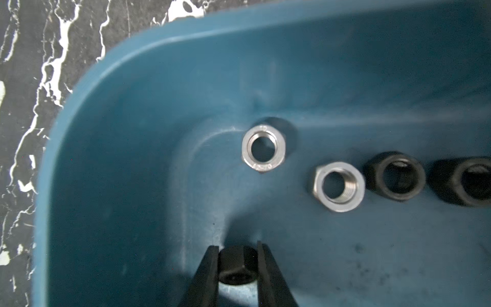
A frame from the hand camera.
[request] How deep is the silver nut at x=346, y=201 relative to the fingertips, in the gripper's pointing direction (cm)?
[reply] Close to 0.6 centimeters.
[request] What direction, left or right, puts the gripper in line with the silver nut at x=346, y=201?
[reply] Should be right.
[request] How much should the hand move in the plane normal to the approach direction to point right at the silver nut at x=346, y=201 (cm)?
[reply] You'd move 5.5 centimeters to the right and 2.9 centimeters up.
